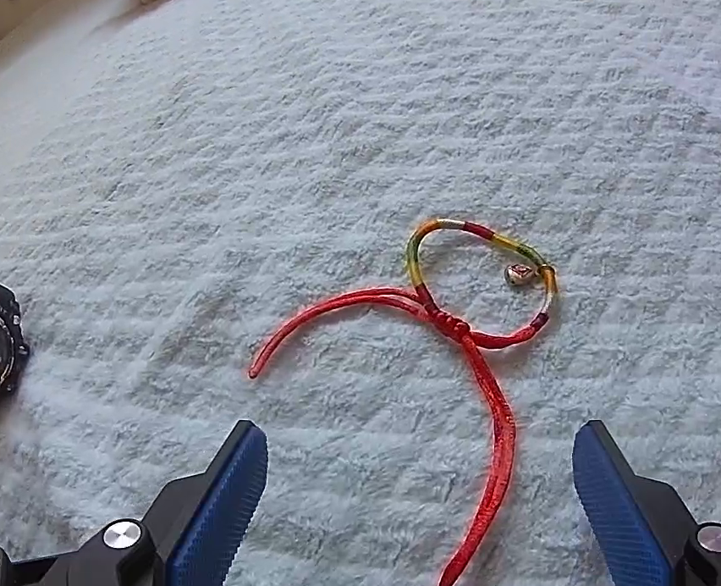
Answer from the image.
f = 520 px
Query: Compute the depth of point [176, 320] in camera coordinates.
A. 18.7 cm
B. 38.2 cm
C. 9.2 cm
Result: A
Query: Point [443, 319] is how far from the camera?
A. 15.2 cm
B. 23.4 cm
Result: A
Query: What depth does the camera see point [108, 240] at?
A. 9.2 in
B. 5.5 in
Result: A
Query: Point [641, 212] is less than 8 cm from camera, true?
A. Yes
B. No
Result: B
